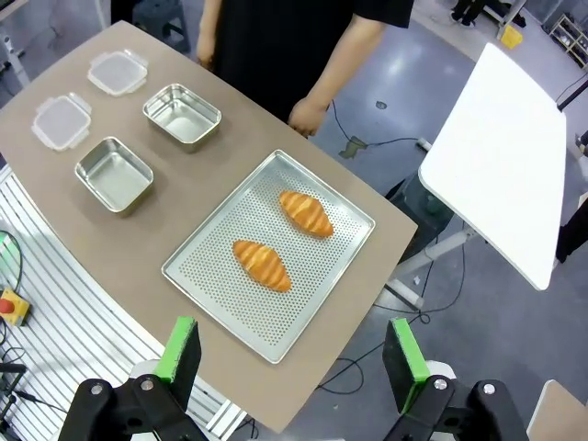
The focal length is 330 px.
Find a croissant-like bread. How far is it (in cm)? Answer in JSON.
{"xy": [260, 261], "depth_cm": 65.8}
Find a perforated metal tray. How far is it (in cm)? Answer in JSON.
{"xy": [268, 319], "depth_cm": 66.5}
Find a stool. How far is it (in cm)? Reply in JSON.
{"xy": [153, 16], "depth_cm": 159.9}
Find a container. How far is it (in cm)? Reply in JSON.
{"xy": [176, 109], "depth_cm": 80.4}
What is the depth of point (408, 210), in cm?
142.0
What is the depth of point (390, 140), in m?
2.086
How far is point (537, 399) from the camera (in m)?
1.608
